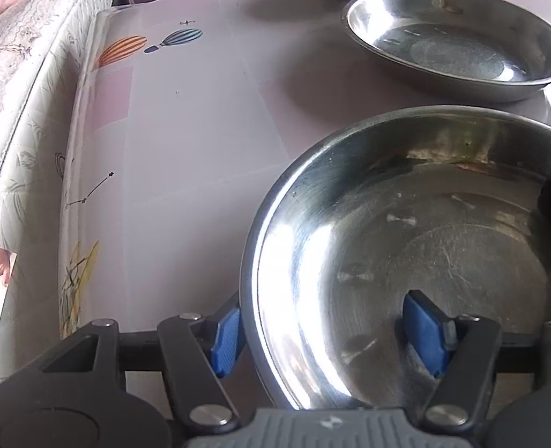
Between the surface at x=17, y=123 and the surface at x=143, y=118, the greater distance from the camera belongs to the surface at x=17, y=123.
The depth of the surface at x=98, y=23 is 53 cm.
The surface at x=66, y=65 lies at roughly 57 cm from the camera.
